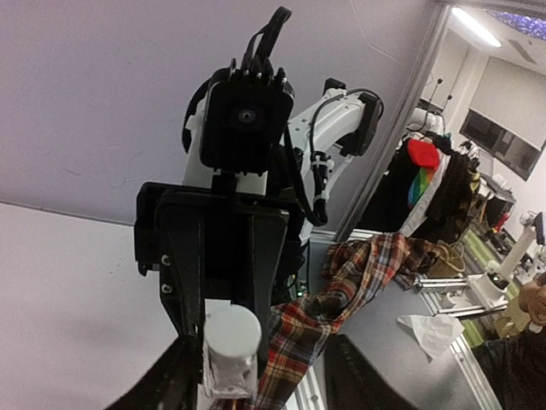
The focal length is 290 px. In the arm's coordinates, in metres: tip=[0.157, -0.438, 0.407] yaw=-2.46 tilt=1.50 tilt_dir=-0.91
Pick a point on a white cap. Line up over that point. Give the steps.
White cap: at (232, 328)
Where the gripper would land: (256, 364)
Error right in the picture ≈ -0.016 m
Error up in the picture ≈ -0.008 m, after correcting for the viewing angle (in raw pixels, the point is above the landing spot)
Picture right, in the arm's axes = (cos(yaw), sin(yaw)) = (cos(-2.46), sin(-2.46)) = (-0.777, -0.630)
Picture up, in the arm's axes = (-sin(yaw), cos(yaw)) = (0.630, -0.777)
Move = error right × picture right + error up × picture up = -0.016 × (-0.777, -0.630) + (-0.008) × (0.630, -0.777) = (0.007, 0.016) m
Target = tip + move = (0.157, -0.438) + (0.007, 0.016) = (0.164, -0.422) m
Distance to move = √(0.007² + 0.016²) = 0.017 m
Lined up already (within 0.02 m)? 0.017 < 0.02, so yes
